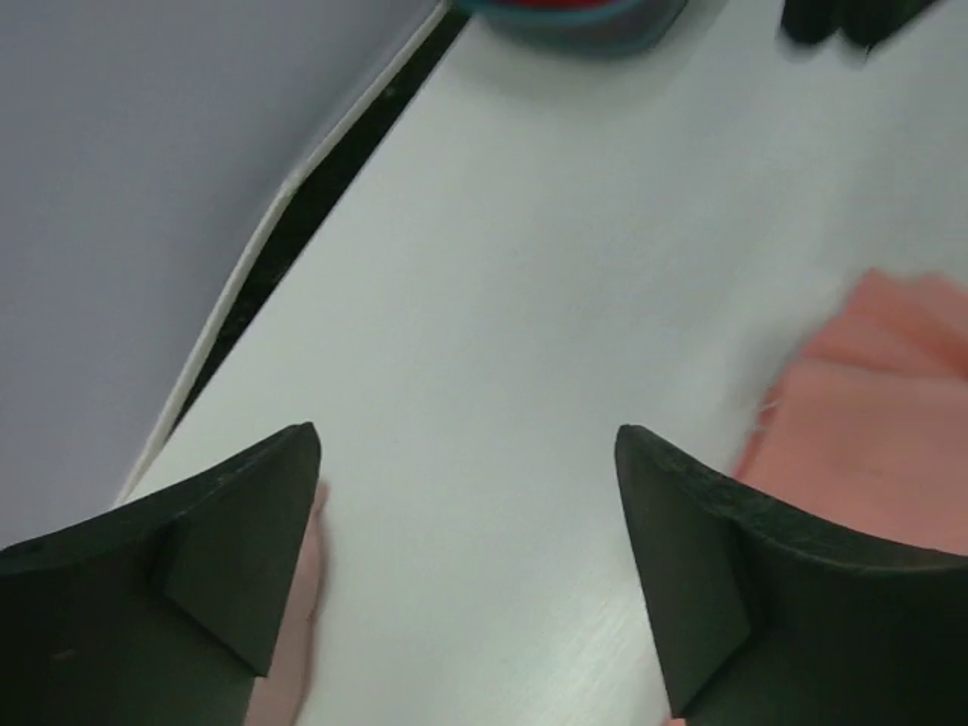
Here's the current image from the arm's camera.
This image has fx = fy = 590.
Tell me: right or left, which direction moves the gripper away from the mauve-pink skirt @ [303, 605]? right
What horizontal direction, left or right, takes the salmon-coral skirt @ [878, 409] to the mauve-pink skirt @ [303, 605] in this picture? left
In screen terms, is the mauve-pink skirt @ [303, 605] up or down from the salmon-coral skirt @ [878, 409]? down
